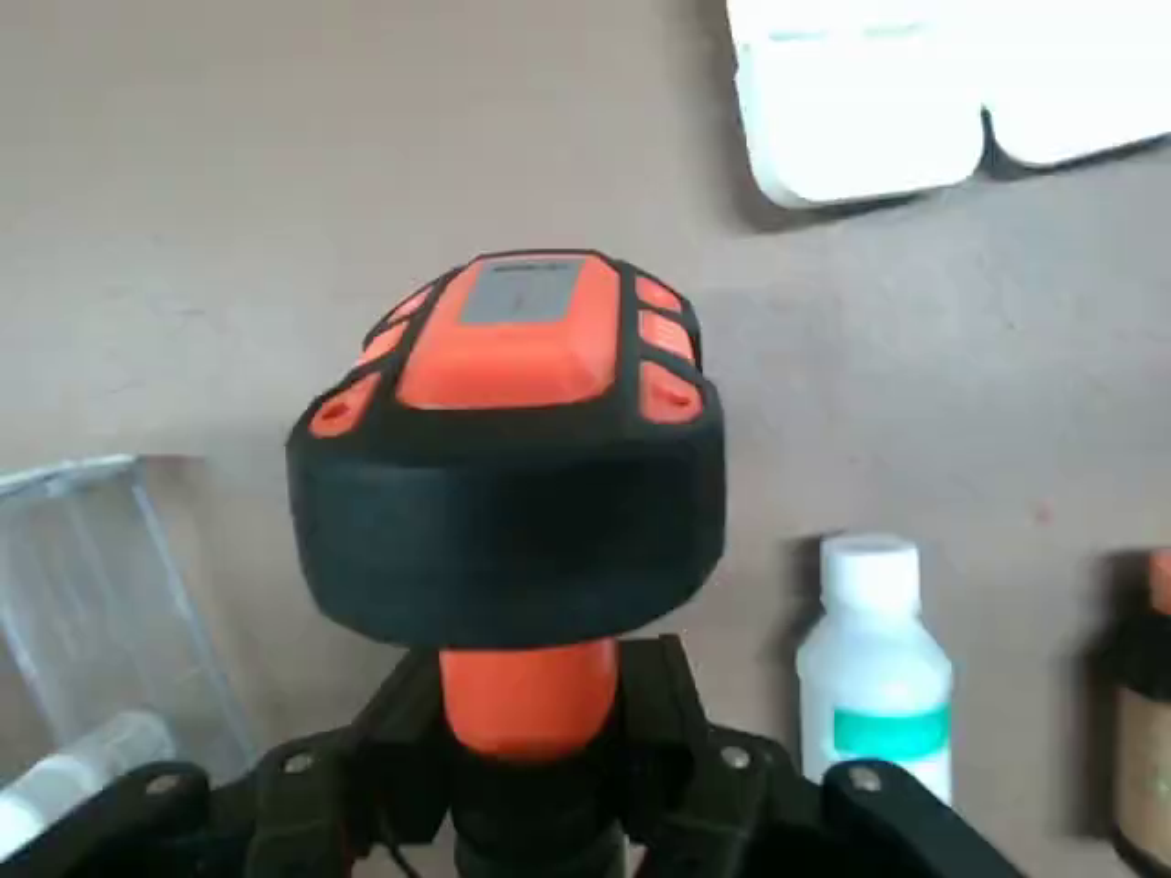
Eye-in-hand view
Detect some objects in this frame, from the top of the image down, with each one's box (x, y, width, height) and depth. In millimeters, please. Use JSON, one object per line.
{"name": "clear plastic container", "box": [0, 457, 256, 326], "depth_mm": 269}
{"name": "white plastic bottle", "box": [796, 534, 157, 269], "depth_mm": 205}
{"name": "white plastic bottle", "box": [0, 710, 176, 153], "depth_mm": 232}

